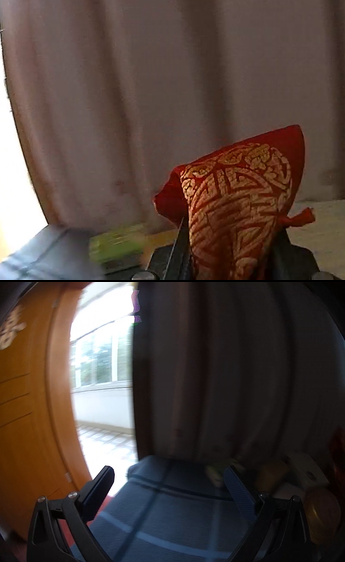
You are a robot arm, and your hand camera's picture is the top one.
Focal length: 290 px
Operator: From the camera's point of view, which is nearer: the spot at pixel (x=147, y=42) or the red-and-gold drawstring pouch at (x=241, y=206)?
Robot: It looks like the red-and-gold drawstring pouch at (x=241, y=206) is nearer.
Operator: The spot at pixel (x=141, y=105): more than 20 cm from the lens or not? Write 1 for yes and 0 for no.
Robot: 1
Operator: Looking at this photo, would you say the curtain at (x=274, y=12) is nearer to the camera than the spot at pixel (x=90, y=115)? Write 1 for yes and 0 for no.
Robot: 1
